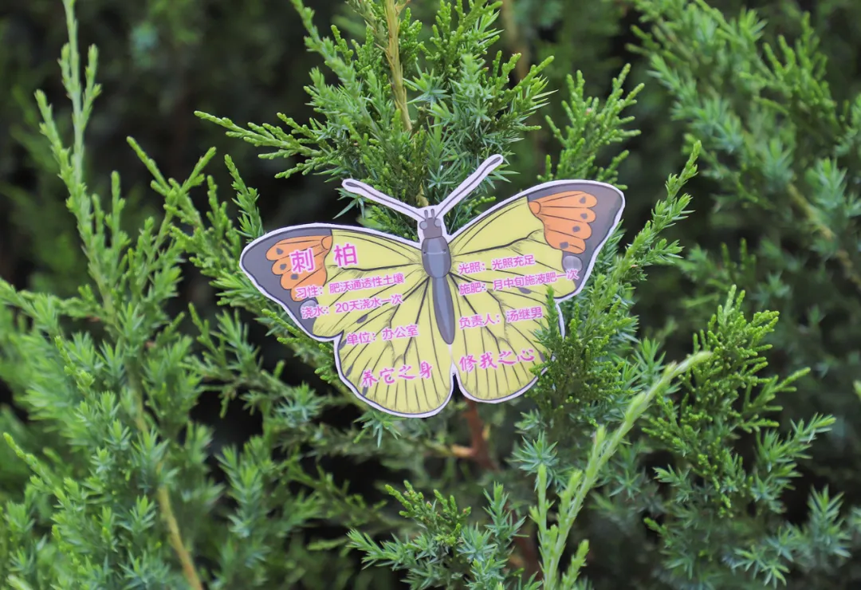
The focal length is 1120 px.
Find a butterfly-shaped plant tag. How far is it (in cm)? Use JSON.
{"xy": [439, 289], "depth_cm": 53.1}
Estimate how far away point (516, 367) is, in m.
0.535
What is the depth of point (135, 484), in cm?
60.0
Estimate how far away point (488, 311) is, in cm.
53.3
